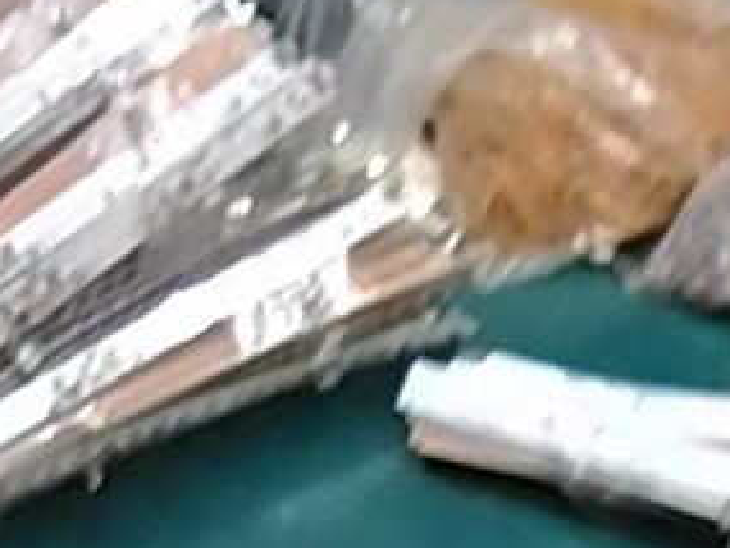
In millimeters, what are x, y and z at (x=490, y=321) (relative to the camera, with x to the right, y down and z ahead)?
(55, 21, 668)

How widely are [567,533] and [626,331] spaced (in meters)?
0.127

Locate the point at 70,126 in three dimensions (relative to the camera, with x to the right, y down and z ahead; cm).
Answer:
(-11.5, -5.8, 61.4)

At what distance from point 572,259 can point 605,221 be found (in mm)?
22

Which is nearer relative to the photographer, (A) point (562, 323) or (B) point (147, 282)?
(B) point (147, 282)

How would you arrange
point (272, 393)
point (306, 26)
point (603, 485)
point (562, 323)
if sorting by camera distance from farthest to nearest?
1. point (306, 26)
2. point (562, 323)
3. point (272, 393)
4. point (603, 485)

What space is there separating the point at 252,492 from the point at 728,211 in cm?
22.4

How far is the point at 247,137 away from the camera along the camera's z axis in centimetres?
58.6

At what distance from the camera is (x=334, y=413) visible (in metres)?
0.609

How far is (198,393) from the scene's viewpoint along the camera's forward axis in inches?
22.52

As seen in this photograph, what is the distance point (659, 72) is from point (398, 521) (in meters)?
0.232

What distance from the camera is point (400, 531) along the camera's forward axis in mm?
563

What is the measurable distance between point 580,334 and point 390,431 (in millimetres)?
106

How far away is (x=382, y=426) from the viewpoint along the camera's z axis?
59.9 cm

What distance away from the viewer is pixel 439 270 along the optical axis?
606 millimetres

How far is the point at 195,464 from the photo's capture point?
603 mm

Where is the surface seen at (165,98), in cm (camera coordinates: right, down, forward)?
(-7.6, -6.7, 59.4)

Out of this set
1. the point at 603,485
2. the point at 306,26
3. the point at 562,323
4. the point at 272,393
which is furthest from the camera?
the point at 306,26

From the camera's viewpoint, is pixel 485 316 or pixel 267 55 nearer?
pixel 267 55

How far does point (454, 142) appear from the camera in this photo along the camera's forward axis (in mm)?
703

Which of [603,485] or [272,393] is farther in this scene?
[272,393]

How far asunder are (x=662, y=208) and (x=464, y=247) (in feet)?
0.289

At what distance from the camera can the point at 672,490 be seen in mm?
526
